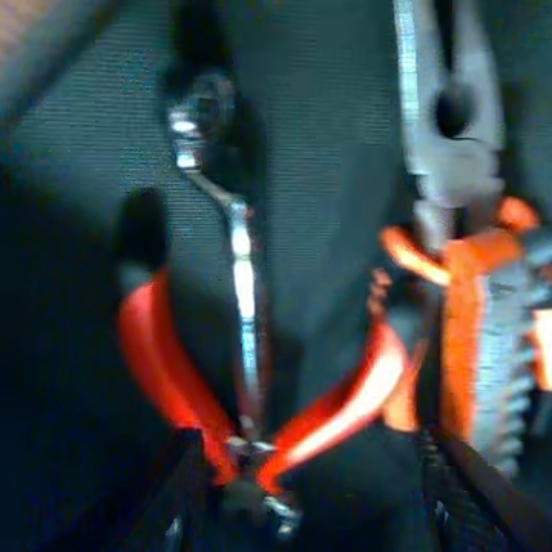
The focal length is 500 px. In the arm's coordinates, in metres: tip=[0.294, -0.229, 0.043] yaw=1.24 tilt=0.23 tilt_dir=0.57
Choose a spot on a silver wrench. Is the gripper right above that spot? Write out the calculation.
Silver wrench: pixel (235, 262)
Going straight down, the gripper lands at: (281, 298)
Gap right in the picture ≈ -0.011 m
Gap up in the picture ≈ 0.014 m
Picture right, in the arm's axes = (cos(yaw), sin(yaw)) = (cos(1.24), sin(1.24)) = (0.325, 0.946)
Picture up, in the arm's axes = (-sin(yaw), cos(yaw)) = (-0.946, 0.325)
Move = gap right · picture right + gap up · picture up = -0.011 · (0.325, 0.946) + 0.014 · (-0.946, 0.325) = (-0.017, -0.006) m
New position = tip + move = (0.294, -0.229) + (-0.017, -0.006) = (0.277, -0.235) m
Distance to move = √((-0.017)² + (-0.006)²) = 0.018 m
Lined up (within 0.02 m)? 0.018 < 0.02, so yes
